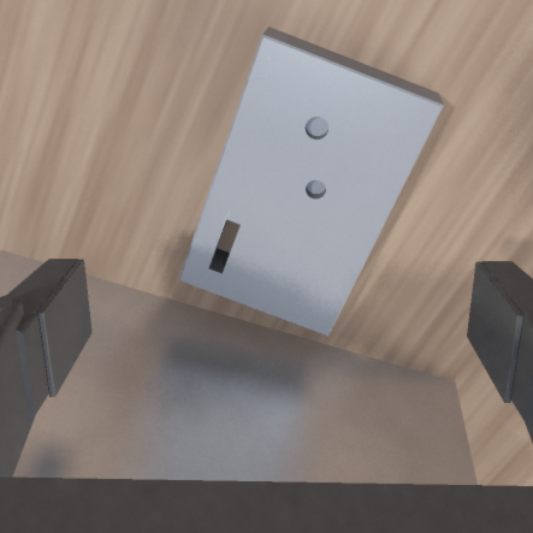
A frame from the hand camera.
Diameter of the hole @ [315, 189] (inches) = 0.2 in
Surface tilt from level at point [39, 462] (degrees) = 90°
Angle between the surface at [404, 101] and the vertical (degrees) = 90°
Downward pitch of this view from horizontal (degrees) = 61°
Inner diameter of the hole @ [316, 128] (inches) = 0.2 in
